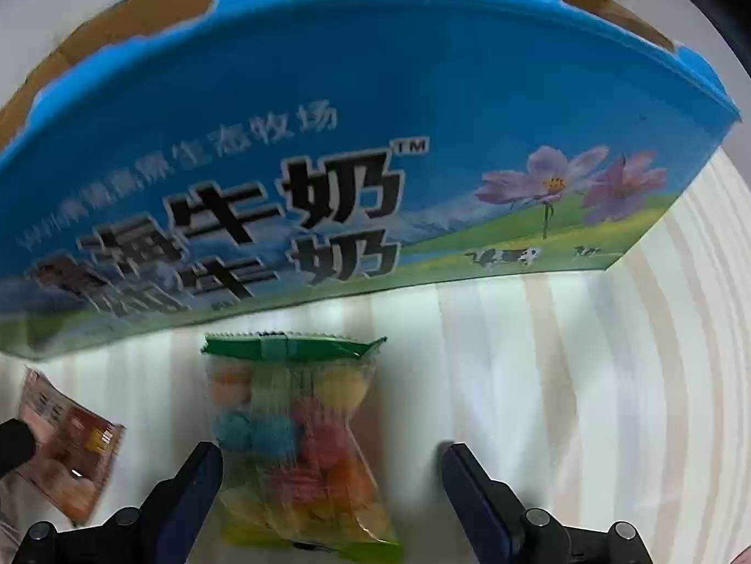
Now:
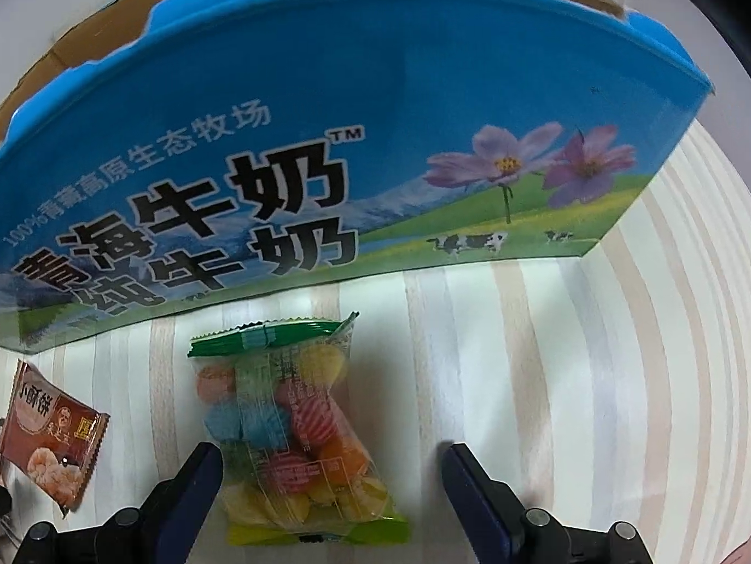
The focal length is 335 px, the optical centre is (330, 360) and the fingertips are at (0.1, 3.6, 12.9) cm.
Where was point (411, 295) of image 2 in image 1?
[444, 307]
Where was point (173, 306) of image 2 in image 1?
[196, 315]
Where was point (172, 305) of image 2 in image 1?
[196, 314]
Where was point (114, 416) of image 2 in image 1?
[130, 429]
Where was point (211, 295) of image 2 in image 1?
[239, 304]
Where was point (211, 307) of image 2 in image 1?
[237, 317]
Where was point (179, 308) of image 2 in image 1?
[202, 316]
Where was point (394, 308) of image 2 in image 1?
[427, 319]
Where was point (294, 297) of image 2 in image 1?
[325, 307]
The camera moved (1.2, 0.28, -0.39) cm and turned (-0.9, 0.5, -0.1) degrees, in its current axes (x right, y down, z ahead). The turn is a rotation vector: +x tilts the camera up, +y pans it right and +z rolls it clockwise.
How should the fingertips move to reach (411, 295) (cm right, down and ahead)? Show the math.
Match in image 1: (444, 307)
Lens distortion: too large to triangulate
Estimated depth ~ 13.5 cm
Right of the camera ~ 3.4 cm
Down from the camera ~ -2.7 cm
From the fingertips = (right, down, depth) - fingertips = (3.4, -2.7, 13.5) - (0.1, 3.6, 12.9) = (3.3, -6.3, 0.6) cm
Between the fingers? no
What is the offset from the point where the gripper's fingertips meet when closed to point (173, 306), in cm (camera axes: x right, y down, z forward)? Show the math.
Match in image 1: (196, 315)
Lens distortion: too large to triangulate
Estimated depth ~ 14.1 cm
Right of the camera ~ -7.3 cm
Down from the camera ~ -2.5 cm
From the fingertips = (right, down, depth) - fingertips = (-7.3, -2.5, 14.1) - (0.1, 3.6, 12.9) = (-7.4, -6.1, 1.2) cm
Between the fingers? no
